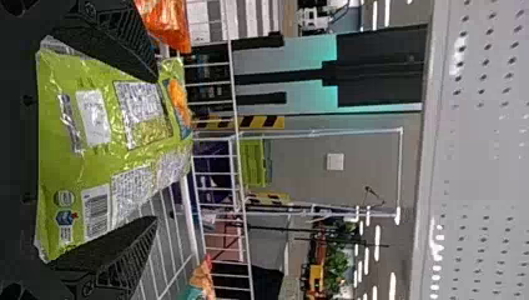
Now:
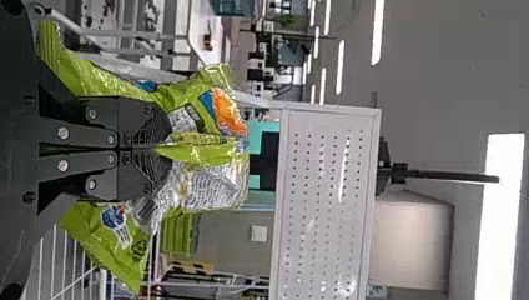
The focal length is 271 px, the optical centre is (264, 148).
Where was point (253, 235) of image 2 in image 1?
[329, 164]
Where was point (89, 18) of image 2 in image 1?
out of view
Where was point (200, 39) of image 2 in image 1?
out of view
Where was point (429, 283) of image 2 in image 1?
out of view
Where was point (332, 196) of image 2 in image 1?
out of view
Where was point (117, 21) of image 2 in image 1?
out of view
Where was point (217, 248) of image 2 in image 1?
[292, 178]
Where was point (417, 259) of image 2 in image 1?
out of view
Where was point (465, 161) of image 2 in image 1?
out of view
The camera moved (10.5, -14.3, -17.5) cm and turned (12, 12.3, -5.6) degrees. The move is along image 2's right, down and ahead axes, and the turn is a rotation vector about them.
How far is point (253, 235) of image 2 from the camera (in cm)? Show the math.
Match in image 1: (329, 164)
Lens distortion: small
With the camera's turn undone = (329, 164) rotated by (-12, -12.3, 5.6) degrees = (266, 225)
Parallax in x = 266 - 253 = 13 px
Pixels from centre = 266 - 264 = 2 px
Depth = (focal length * move right - pixels from centre * move ahead) / parallax = (271 * 10.5 - 2 * (-17.5)) / 13 = (2845.5 - (-35)) / 13 = 2880.5 / 13 = 221.6 cm
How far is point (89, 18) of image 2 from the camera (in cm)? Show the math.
Match in image 1: out of view, so can't triangulate
Depth: about 180.2 cm
